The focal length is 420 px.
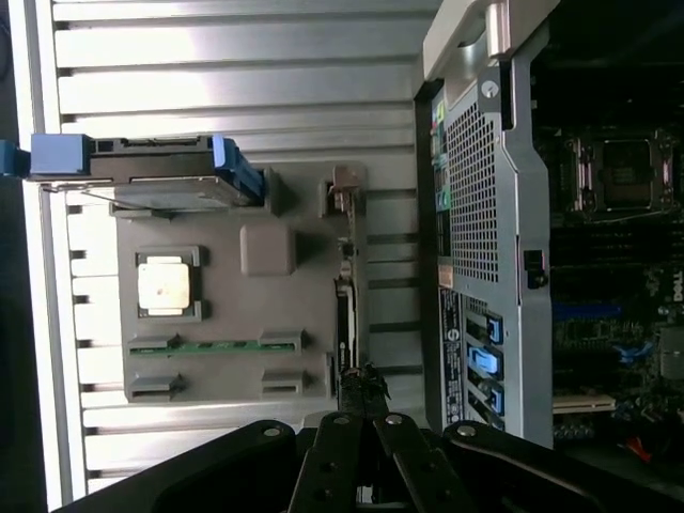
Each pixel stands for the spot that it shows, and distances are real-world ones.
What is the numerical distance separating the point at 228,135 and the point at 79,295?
195mm

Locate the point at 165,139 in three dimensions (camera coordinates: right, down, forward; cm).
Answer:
(-9.1, -6.3, 21.7)

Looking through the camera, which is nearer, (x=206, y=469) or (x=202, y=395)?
(x=206, y=469)

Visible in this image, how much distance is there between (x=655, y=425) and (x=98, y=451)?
49.6cm

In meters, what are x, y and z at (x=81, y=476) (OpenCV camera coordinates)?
(-0.236, 0.196, 0.379)

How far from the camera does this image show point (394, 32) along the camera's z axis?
37.0cm

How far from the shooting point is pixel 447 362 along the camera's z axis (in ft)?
1.199

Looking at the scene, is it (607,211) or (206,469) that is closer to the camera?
(206,469)

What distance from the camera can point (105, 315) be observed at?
374mm

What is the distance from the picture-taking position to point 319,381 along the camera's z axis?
37.3cm

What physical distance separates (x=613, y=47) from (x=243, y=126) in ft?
1.013

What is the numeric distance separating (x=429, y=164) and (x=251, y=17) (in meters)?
0.203

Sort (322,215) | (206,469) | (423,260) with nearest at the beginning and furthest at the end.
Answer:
(206,469)
(322,215)
(423,260)

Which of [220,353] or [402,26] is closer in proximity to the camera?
[220,353]

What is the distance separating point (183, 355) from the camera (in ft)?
1.214

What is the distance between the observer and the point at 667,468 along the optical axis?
0.322m

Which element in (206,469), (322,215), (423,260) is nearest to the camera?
(206,469)

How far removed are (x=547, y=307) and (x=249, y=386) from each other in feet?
0.859

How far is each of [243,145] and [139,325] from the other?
0.182m

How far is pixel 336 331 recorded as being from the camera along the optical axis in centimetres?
30.3

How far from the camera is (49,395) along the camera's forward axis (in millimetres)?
374

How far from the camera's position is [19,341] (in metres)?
0.382

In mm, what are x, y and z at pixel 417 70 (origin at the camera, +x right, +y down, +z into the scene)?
(64, -161, 351)
